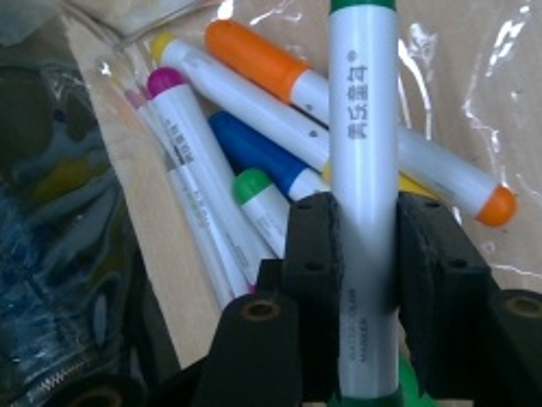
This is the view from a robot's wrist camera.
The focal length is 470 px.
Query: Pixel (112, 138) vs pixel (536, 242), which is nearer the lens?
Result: The closer one is pixel (536, 242).
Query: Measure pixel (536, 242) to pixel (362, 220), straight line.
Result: Around 12.0cm.
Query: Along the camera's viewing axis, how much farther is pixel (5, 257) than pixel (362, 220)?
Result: About 17.0cm.
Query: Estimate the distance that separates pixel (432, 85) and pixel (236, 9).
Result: Roughly 8.8cm.
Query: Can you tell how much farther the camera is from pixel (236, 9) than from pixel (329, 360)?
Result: 12.4cm behind.
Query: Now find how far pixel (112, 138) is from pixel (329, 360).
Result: Best guess: 16.9cm.
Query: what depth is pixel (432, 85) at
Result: Somewhere near 18.6cm.
